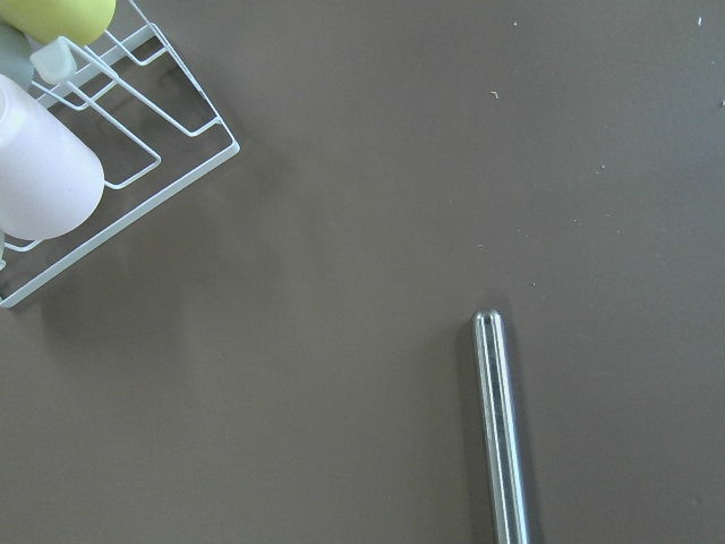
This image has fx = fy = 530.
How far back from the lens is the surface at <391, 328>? ~15.8 inches.
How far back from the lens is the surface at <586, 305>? ~15.6 inches.
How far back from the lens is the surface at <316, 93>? ~17.1 inches.
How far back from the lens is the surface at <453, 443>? ~15.2 inches.
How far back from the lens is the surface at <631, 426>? ~15.0 inches.
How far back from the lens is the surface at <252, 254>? ~16.4 inches.
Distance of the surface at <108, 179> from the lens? ~17.0 inches.
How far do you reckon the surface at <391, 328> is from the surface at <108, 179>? ~10.3 inches.
